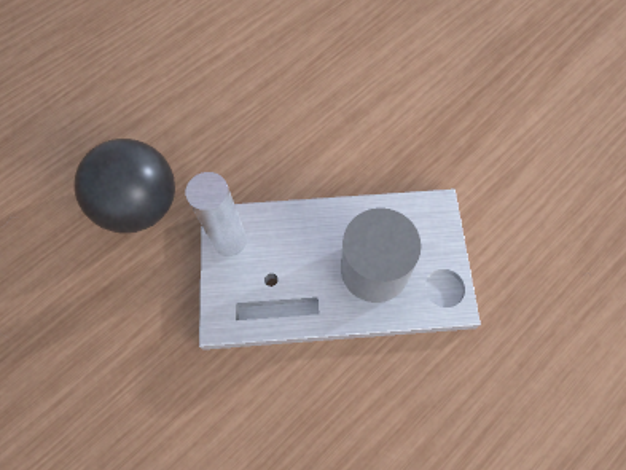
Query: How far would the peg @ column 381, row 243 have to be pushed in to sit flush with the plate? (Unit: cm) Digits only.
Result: 4
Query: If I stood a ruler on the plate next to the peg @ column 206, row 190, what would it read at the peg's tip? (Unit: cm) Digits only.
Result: 7
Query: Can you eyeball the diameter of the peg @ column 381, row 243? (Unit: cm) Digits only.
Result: 4
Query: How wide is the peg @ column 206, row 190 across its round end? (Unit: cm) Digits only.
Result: 2
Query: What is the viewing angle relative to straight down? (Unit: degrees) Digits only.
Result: 21
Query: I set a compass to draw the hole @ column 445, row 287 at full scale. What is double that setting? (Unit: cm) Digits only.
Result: 2
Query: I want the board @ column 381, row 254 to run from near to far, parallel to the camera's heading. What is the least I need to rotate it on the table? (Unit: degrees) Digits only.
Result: 90
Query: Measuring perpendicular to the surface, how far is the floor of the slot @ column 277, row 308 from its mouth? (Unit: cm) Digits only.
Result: 1
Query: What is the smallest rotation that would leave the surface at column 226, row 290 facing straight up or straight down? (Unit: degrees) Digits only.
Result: 0
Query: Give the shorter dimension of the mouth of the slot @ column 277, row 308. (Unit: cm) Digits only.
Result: 1
